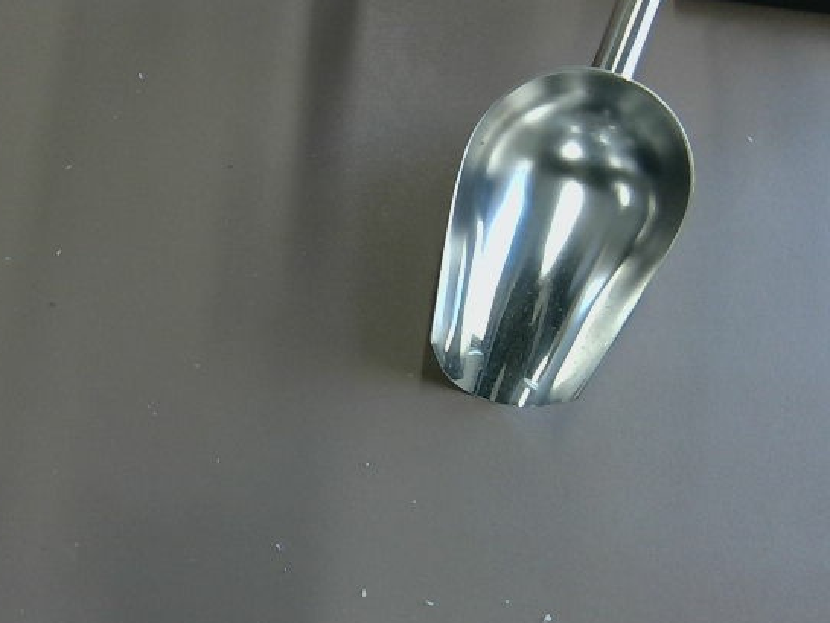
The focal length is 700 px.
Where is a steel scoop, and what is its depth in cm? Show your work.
Pixel: (577, 174)
Edges: (473, 132), (687, 203)
Size in pixels = sqrt((687 - 473)^2 + (203 - 132)^2) = 225 px
True size ≈ 9.4 cm
Depth = focal length * true size / size in pixels = 700 * 9.4 / 225 = 29.2 cm
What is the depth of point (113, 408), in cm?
32.1
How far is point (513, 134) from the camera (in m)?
0.309
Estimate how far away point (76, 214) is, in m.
0.334
